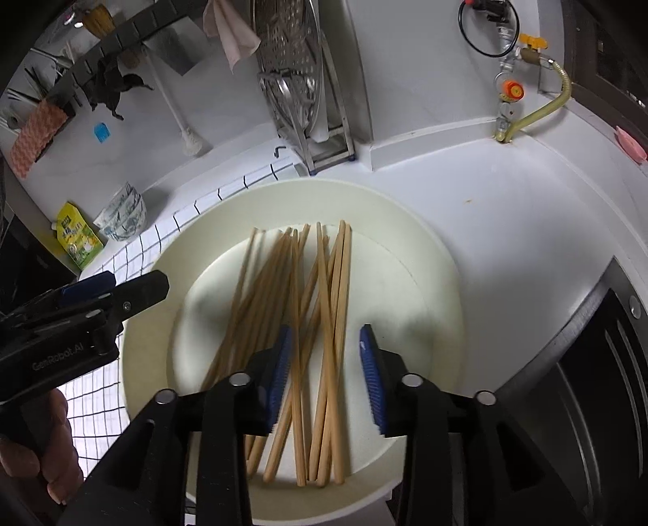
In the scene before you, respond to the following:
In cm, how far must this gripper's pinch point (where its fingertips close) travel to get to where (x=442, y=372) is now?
7.9

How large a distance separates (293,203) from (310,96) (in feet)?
0.483

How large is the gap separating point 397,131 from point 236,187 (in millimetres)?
262

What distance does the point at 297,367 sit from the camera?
0.606 feet

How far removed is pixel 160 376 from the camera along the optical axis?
0.645 feet

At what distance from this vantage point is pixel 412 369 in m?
0.169

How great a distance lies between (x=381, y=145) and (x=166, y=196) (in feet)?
1.584

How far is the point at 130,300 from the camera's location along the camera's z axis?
0.332 ft

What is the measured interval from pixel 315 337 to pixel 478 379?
14.7 centimetres

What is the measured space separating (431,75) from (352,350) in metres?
0.383

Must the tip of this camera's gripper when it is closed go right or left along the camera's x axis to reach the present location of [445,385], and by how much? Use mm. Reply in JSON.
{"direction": "right", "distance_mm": 70}

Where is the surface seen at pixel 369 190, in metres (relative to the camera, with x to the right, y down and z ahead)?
(0.038, -0.074, 0.204)

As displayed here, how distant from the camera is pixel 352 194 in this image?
21.9 cm

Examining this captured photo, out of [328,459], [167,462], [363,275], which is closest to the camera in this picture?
[167,462]

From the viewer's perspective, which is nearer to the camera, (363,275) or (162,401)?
(162,401)

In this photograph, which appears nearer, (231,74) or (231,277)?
(231,277)

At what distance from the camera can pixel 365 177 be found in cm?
34.2

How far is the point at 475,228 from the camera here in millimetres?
252

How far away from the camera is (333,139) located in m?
0.344

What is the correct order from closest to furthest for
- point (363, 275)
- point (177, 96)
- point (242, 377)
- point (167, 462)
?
1. point (167, 462)
2. point (242, 377)
3. point (363, 275)
4. point (177, 96)

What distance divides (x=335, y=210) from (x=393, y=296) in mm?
104

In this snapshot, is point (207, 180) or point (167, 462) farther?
point (207, 180)

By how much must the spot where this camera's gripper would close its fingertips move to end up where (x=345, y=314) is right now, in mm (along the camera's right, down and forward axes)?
(16, -4, 77)

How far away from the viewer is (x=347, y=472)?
0.443ft

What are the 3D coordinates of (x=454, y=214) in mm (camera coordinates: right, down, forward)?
(158, -75, 270)

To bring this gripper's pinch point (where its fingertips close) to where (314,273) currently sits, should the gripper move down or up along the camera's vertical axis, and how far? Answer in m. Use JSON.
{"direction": "up", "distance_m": 0.039}

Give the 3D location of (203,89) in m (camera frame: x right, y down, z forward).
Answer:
(-0.244, -0.376, 0.351)
